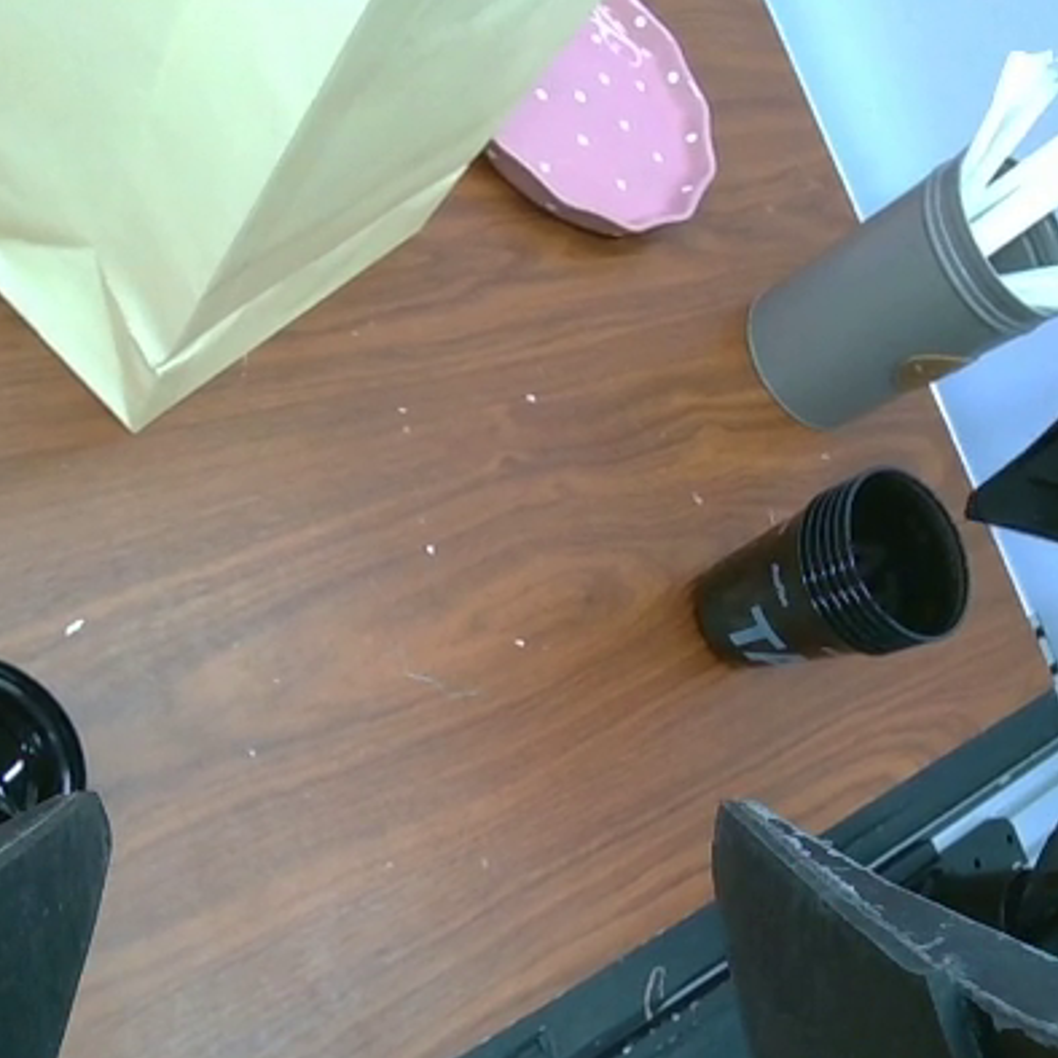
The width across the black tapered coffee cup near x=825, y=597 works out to 3.1 inches.
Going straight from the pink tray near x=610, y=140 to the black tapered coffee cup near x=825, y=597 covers 13.0 inches.
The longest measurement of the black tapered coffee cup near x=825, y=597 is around 5.4 inches.
